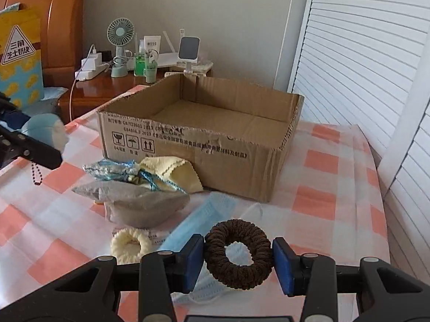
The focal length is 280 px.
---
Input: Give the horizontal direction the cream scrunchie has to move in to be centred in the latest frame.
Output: right
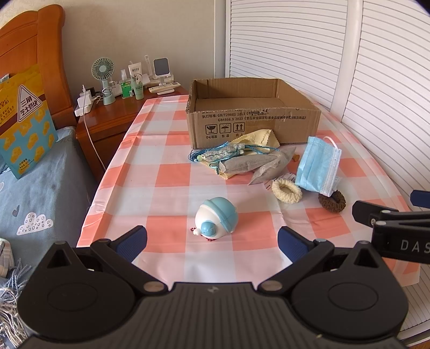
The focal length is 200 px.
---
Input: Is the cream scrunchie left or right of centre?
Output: right
